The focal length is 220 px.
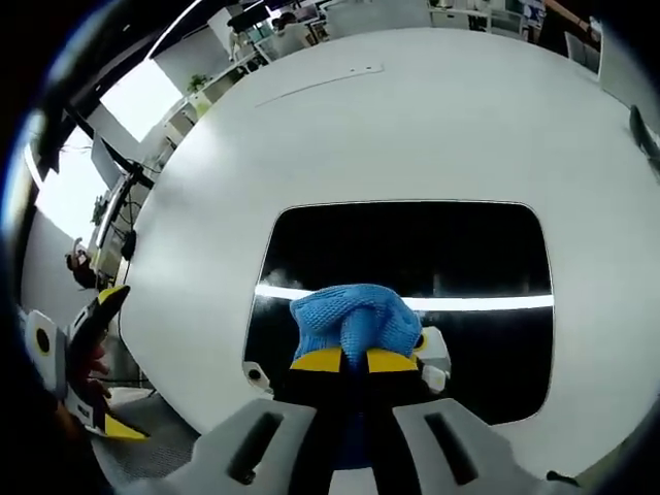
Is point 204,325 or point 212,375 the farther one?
point 204,325

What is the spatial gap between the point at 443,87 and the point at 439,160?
0.588 feet

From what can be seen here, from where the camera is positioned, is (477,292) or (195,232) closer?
(477,292)

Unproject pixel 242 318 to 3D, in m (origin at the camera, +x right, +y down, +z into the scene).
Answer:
(-0.089, 0.061, 0.175)

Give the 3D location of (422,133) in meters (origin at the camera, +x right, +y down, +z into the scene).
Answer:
(0.087, -0.126, 0.197)

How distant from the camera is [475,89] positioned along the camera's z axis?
8.31 inches

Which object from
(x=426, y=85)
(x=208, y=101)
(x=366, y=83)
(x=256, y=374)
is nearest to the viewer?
(x=256, y=374)

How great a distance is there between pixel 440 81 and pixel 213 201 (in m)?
0.393

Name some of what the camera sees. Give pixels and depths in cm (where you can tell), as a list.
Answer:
- dark mirror (453, 258)
- blue cleaning cloth (353, 320): 10.3 cm
- white table (340, 134): 23.5 cm

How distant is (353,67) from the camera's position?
0.340m

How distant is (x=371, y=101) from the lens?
0.252 m

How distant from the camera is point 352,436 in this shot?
71 mm

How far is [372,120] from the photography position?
0.231 m

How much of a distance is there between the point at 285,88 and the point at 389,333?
53.8cm

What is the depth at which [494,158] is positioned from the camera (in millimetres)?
159

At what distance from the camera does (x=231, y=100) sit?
0.548m

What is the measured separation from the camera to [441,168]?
17.2cm

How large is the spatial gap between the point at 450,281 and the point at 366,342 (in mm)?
72
